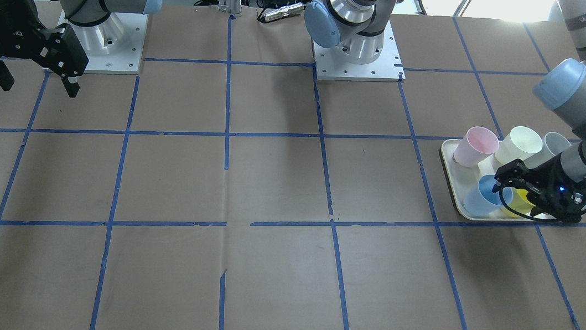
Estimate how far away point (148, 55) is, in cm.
108.9
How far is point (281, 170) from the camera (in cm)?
92.6
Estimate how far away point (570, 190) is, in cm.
65.3
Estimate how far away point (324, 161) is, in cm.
94.3
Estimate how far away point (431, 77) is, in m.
1.096
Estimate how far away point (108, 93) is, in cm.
101.8
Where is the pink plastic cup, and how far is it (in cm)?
(478, 142), 93.7 cm
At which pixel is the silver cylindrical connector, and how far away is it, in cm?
(288, 9), 118.1 cm
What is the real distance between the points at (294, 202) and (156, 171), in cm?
33.2
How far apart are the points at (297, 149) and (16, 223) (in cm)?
65.3
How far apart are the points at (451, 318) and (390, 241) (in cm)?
18.5
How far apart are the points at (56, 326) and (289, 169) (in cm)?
58.2
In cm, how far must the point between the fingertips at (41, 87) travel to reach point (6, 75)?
4.6
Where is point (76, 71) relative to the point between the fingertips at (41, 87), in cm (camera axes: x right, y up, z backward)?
7.1, 1.0, 5.0
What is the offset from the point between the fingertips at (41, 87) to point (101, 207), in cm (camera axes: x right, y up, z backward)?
-4.7, -20.1, -32.3
